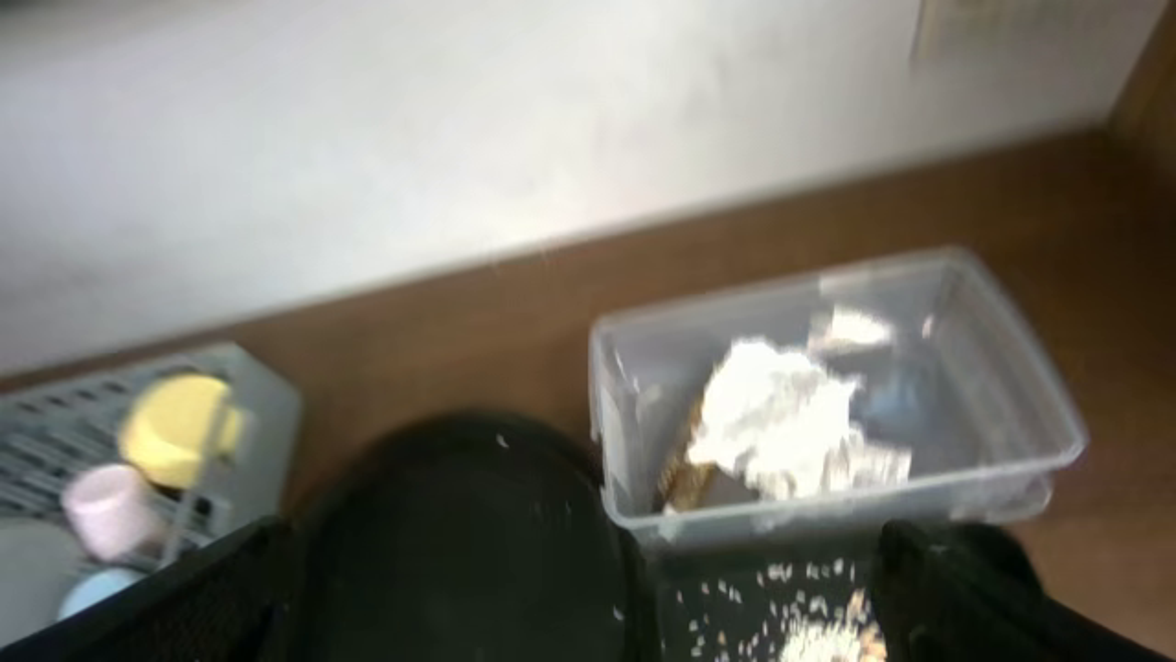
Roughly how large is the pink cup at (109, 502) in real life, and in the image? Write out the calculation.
Actual size ≈ 8.4 cm
Edge pixels: (96, 467), (127, 552)
Size in the image = √((127 − 96)² + (552 − 467)²) = 90 px
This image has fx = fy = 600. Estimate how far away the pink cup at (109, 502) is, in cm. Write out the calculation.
Distance = focal length × actual size ÷ size in the image = 600 × 8.4 ÷ 90 = 56.0 cm
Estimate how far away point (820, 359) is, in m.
0.558
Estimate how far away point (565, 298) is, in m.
0.692
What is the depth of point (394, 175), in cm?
65.7
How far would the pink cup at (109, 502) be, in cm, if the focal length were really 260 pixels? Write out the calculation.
Distance = focal length × actual size ÷ size in the image = 260 × 8.4 ÷ 90 = 24.3 cm
